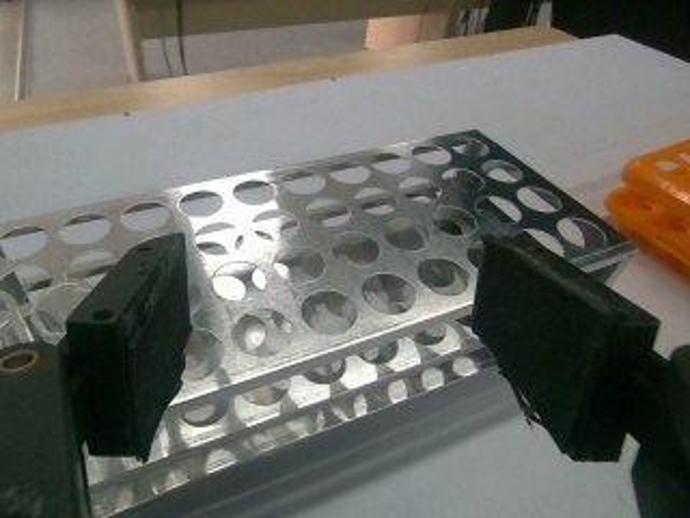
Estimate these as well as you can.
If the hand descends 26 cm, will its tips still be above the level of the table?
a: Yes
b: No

b: No

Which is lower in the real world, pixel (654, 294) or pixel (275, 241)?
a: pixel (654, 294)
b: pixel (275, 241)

a: pixel (654, 294)

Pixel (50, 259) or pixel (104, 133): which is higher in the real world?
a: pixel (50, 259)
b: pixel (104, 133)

a: pixel (50, 259)

